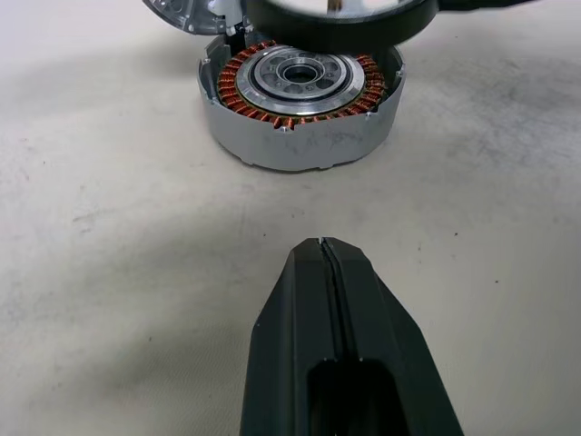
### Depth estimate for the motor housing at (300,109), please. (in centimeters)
The depth is 15.0 centimeters.

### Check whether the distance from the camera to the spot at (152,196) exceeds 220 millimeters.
No.

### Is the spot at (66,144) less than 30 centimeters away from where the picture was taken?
Yes.

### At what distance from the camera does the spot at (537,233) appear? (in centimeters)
The spot at (537,233) sits about 13.6 centimeters away.

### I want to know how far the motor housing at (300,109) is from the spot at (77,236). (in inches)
About 4.0 inches.

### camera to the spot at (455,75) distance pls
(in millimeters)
It's 196 millimeters away.

